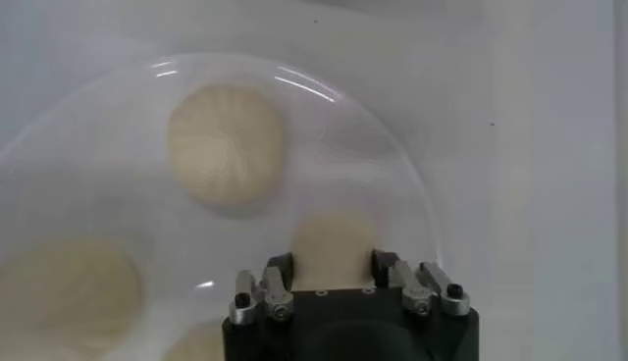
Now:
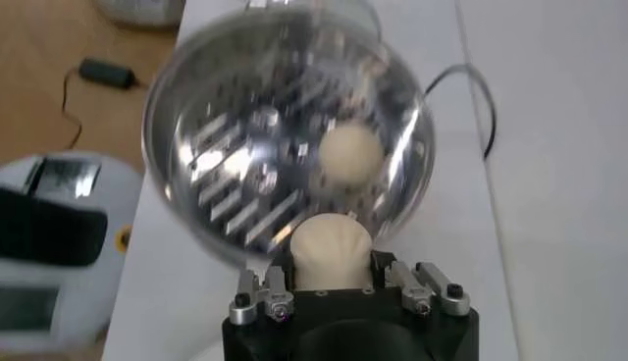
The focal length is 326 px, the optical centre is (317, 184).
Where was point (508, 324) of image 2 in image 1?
[607, 111]
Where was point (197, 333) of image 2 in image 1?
[118, 57]
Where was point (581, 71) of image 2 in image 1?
out of view
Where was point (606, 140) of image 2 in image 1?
out of view
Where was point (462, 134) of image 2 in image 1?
out of view
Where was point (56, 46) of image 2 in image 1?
out of view
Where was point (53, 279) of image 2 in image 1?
out of view
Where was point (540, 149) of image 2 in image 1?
out of view
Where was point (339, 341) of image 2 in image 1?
on the gripper
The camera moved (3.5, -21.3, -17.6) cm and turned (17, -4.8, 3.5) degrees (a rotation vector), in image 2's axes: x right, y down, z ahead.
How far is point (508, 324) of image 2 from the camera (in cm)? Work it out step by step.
In image 1: (607, 111)
Lens distortion: small
Corrected for the turn = (607, 111) rotated by (-17, 4.8, -3.5) degrees = (647, 188)
Disparity in x = 647 - 508 = 139 px
Pixels from centre = 647 - 317 = 330 px
Depth = (focal length × move right - pixels from centre × move ahead) / disparity = (326 × 3.5 - 330 × (-17.6)) / 139 = (1141 - (-5808)) / 139 = 6949 / 139 = 50.0 cm
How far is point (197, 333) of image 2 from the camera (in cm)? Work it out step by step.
In image 1: (118, 57)
Lens distortion: small
Corrected for the turn = (118, 57) rotated by (-17, 4.8, -3.5) degrees = (160, 173)
Disparity in y = 173 - 333 = -160 px
Pixels from centre = 173 - 184 = -11 px
Depth = (focal length × move down - pixels from centre × move ahead) / disparity = (326 × (-21.3) - (-11) × (-17.6)) / (-160) = (-6943.8 - 193.6) / (-160) = -7137.4 / (-160) = 44.6 cm
